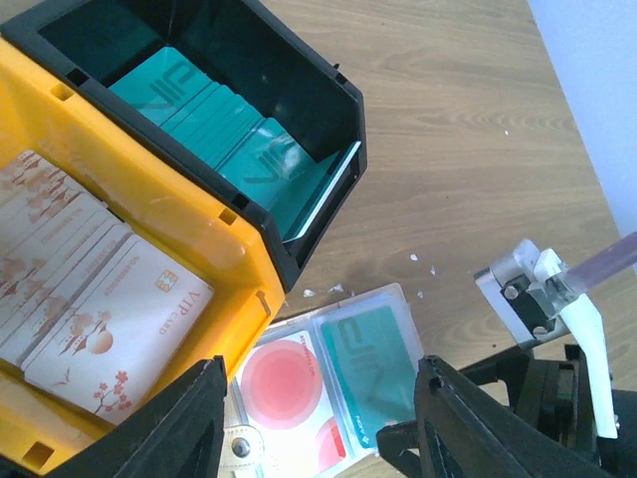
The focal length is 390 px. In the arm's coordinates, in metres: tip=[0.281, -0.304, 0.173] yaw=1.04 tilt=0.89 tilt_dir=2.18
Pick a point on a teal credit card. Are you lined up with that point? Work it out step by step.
Teal credit card: pixel (374, 370)
Going straight down, the gripper lands at: (199, 383)
Offset right in the picture ≈ 0.124 m
Offset up in the picture ≈ 0.007 m
Picture right, in the arm's axes = (cos(yaw), sin(yaw)) = (cos(1.04), sin(1.04)) = (0.506, 0.862)
Picture up, in the arm's axes = (-sin(yaw), cos(yaw)) = (-0.862, 0.506)
Move = offset right × picture right + offset up × picture up = 0.124 × (0.506, 0.862) + 0.007 × (-0.862, 0.506) = (0.057, 0.110) m
Target = tip + move = (0.281, -0.304) + (0.057, 0.110) = (0.338, -0.194) m
Distance to move = √(0.057² + 0.110²) = 0.124 m
Lined up (within 0.02 m)? 0.124 ≥ 0.02, so no
